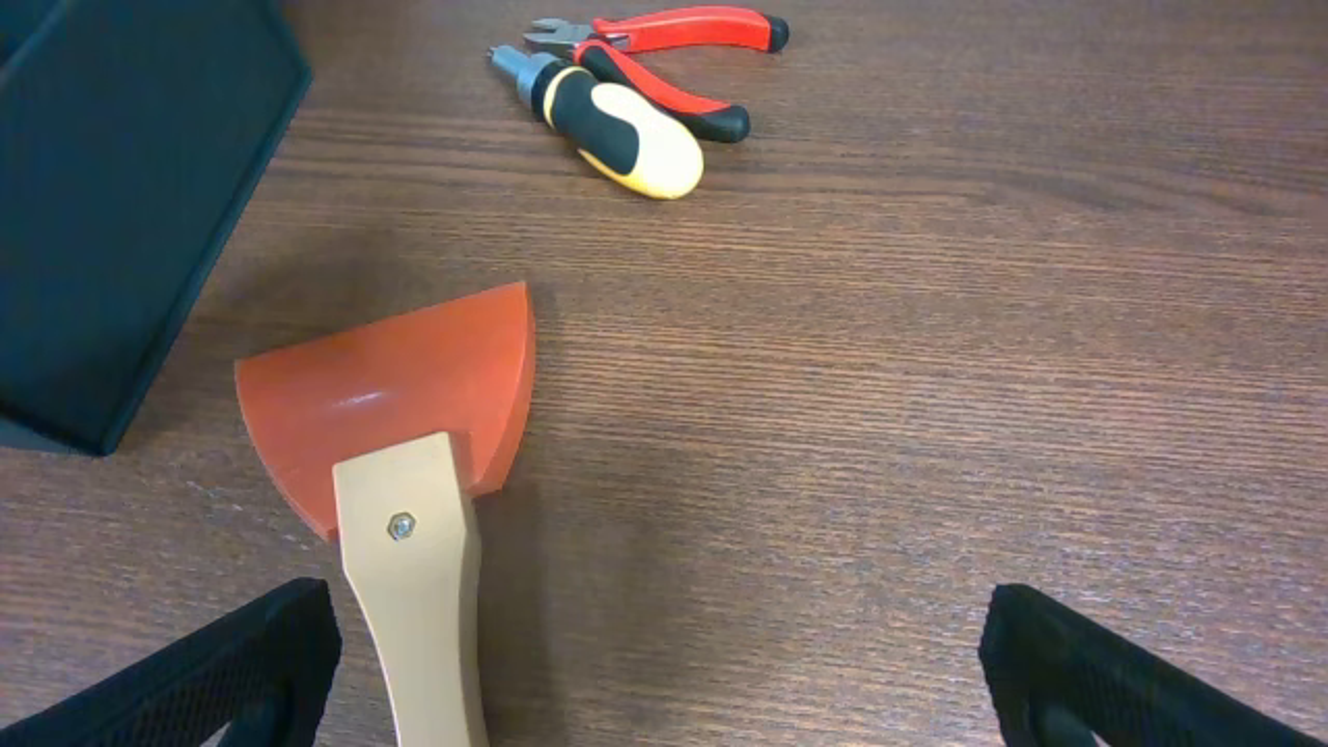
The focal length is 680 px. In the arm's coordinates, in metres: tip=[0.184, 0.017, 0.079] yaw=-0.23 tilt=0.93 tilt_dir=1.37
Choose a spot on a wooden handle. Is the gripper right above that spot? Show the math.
Wooden handle: at (411, 571)
Going straight down, the gripper lands at: (671, 672)
Gap right in the picture: about -0.067 m
Gap up in the picture: about 0.022 m
Picture right, in the arm's axes = (cos(yaw), sin(yaw)) = (cos(-0.23), sin(-0.23)) = (0.974, -0.228)
Picture up, in the arm's axes = (-sin(yaw), cos(yaw)) = (0.228, 0.974)
Move = gap right * picture right + gap up * picture up = -0.067 * (0.974, -0.228) + 0.022 * (0.228, 0.974) = (-0.060, 0.037) m
New position = tip + move = (0.184, 0.017) + (-0.060, 0.037) = (0.124, 0.054) m
Length of the move = sqrt((-0.060)^2 + 0.037^2) = 0.070 m
Lined up (within 0.02 m)? 0.070 >= 0.02, so no
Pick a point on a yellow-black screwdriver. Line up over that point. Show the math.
Yellow-black screwdriver: at (633, 142)
Going straight down, the gripper lands at: (671, 672)
Gap right in the picture: about -0.013 m
Gap up in the picture: about 0.163 m
Picture right, in the arm's axes = (cos(yaw), sin(yaw)) = (cos(-0.23), sin(-0.23)) = (0.974, -0.228)
Picture up, in the arm's axes = (-sin(yaw), cos(yaw)) = (0.228, 0.974)
Move = gap right * picture right + gap up * picture up = -0.013 * (0.974, -0.228) + 0.163 * (0.228, 0.974) = (0.025, 0.162) m
New position = tip + move = (0.184, 0.017) + (0.025, 0.162) = (0.209, 0.179) m
Length of the move = sqrt(0.025^2 + 0.162^2) = 0.164 m
Lined up to begin with (within 0.02 m)? 0.164 >= 0.02, so no
